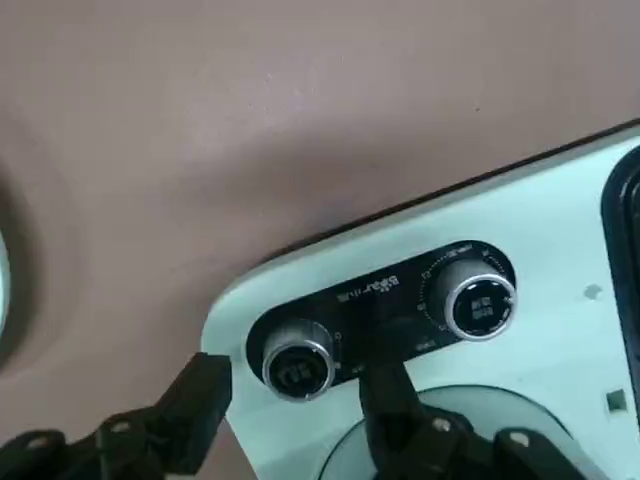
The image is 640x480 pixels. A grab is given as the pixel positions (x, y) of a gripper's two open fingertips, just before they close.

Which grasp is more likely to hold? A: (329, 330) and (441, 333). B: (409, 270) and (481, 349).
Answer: B

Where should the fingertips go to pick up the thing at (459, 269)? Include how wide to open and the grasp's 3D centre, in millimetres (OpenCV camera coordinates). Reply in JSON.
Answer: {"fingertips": [[408, 296], [520, 294]], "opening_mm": 54, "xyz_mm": [66, 24, 181]}

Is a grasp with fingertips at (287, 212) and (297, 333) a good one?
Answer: No

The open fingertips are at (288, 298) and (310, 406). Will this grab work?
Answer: Yes

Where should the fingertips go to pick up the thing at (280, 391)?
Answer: [[242, 353], [354, 356]]

